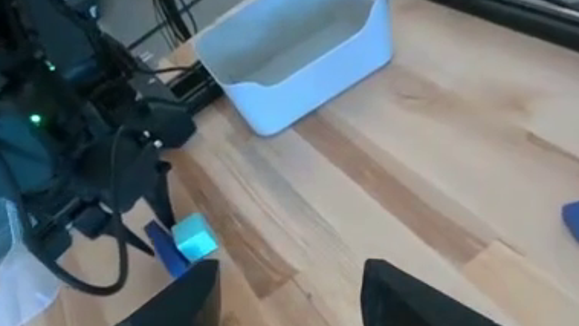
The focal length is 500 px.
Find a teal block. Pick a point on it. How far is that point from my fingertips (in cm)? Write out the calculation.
Where the fingertips would meet: pixel (294, 281), depth ≈ 10.9 cm
Teal block: pixel (197, 245), depth ≈ 46.4 cm
Forward = object depth - fingertip depth = 46.4 - 10.9 = 35.5 cm
Right of the fingertips ≈ -5.5 cm
Down from the fingertips ≈ 2.7 cm
Distance = √(forward² + right² + down²) = √(35.5² + (-5.5)² + 2.7²) = 36.0 cm
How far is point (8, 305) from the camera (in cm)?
50.8
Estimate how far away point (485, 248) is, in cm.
36.9
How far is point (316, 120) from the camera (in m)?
0.537
